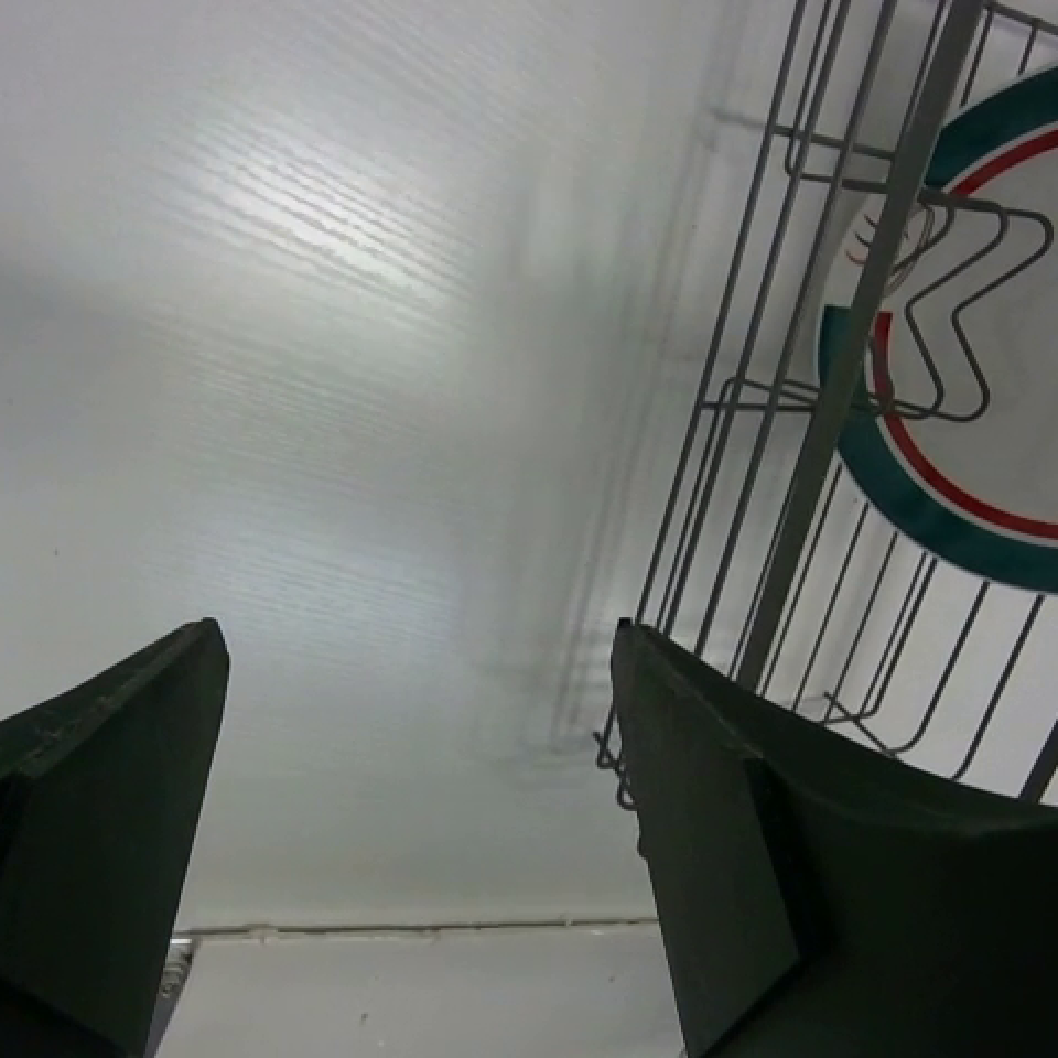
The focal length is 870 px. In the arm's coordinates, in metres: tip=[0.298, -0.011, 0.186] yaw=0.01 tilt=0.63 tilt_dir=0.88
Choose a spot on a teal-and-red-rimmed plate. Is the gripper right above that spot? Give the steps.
Teal-and-red-rimmed plate: pixel (1021, 486)
Where the gripper would land: (211, 399)
Gap right in the image ≈ 0.310 m
Gap up in the image ≈ -0.051 m
Image right, in the arm's axes = (cos(yaw), sin(yaw)) = (cos(0.01), sin(0.01)) = (1.000, 0.010)
Image up, in the arm's axes = (-sin(yaw), cos(yaw)) = (-0.010, 1.000)
Move = gap right · image right + gap up · image up = 0.310 · (1.000, 0.010) + (-0.051) · (-0.010, 1.000) = (0.311, -0.048) m
New position = tip + move = (0.298, -0.011) + (0.311, -0.048) = (0.609, -0.059) m
Distance to move = √(0.311² + (-0.048)²) = 0.315 m
Lined up (within 0.02 m)? 0.315 ≥ 0.02, so no
